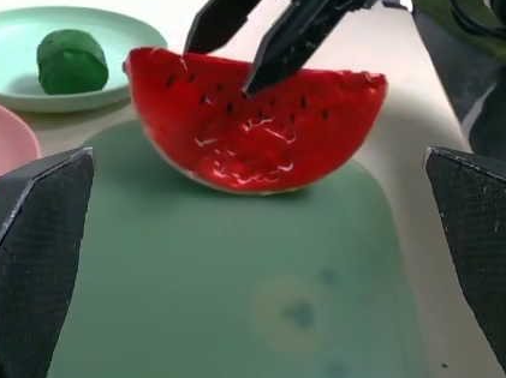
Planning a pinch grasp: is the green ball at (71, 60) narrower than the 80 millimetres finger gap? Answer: yes
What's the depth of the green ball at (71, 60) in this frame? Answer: approximately 13.9 inches
